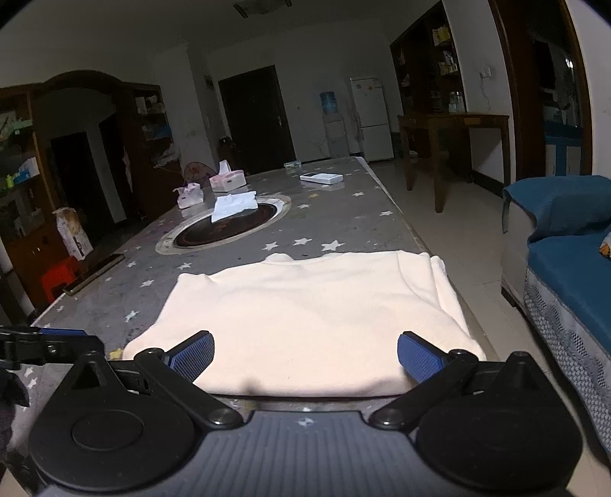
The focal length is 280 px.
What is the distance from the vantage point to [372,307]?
8.38 inches

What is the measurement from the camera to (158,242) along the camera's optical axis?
0.592 meters

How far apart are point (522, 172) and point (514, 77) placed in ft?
2.570

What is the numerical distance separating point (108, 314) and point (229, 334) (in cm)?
25.2

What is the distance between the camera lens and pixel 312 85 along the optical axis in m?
4.129

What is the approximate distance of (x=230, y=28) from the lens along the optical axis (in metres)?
3.307

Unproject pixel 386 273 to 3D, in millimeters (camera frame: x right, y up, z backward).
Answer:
(73, -8, -249)

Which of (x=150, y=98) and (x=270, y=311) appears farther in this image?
(x=150, y=98)

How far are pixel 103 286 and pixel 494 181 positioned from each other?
2904mm

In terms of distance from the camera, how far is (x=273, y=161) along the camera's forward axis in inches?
187.83

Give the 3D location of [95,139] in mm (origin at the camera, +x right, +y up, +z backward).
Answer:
(-3627, 2155, -3556)

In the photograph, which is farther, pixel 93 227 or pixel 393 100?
pixel 393 100

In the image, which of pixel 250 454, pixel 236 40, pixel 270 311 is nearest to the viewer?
pixel 250 454

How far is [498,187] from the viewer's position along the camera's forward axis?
211.6 cm

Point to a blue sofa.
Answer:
[573,267]

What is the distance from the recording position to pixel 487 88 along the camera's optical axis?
176.1cm

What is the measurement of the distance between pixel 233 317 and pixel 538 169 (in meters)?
2.590

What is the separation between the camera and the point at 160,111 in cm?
351.5
